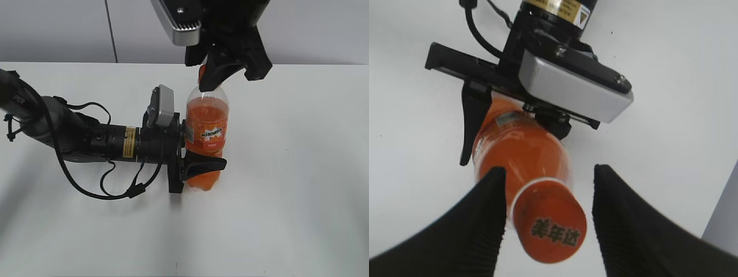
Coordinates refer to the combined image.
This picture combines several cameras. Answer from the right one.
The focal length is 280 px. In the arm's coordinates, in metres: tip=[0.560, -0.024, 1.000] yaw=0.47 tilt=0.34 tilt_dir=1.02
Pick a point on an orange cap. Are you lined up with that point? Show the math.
Orange cap: at (551, 228)
Where the gripper would land: (552, 187)
Gap right in the image: about -0.006 m
Gap up in the image: about -0.006 m
Image right, in the arm's axes = (cos(yaw), sin(yaw)) = (cos(0.47), sin(0.47)) = (0.892, 0.453)
Image up, in the arm's axes = (-sin(yaw), cos(yaw)) = (-0.453, 0.892)
Move = gap right * image right + gap up * image up = -0.006 * (0.892, 0.453) + (-0.006) * (-0.453, 0.892) = (-0.003, -0.008) m
Goal = tip + move = (0.560, -0.024) + (-0.003, -0.008) = (0.557, -0.032) m
Distance to move = sqrt((-0.003)^2 + (-0.008)^2) = 0.009 m
Lined up (within 0.02 m)? 0.009 < 0.02, so yes
